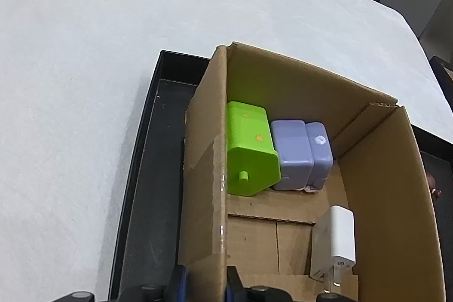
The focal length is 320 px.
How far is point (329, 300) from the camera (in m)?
0.09
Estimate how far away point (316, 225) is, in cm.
24.2
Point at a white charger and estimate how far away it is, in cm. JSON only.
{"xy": [334, 231], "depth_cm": 21.8}
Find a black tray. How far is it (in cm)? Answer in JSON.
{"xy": [145, 252], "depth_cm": 22.1}
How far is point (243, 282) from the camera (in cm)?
21.9
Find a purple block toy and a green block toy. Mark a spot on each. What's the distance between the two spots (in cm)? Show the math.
Purple block toy: pixel (289, 134), depth ≈ 23.7 cm
Green block toy: pixel (251, 153), depth ≈ 20.8 cm
Difference in the image plane ≈ 3.9 cm
Depth difference = 23.7 - 20.8 = 2.9 cm
Distance = √(difference in the image plane² + depth difference²) = √(3.9² + 2.9²) = 4.9 cm
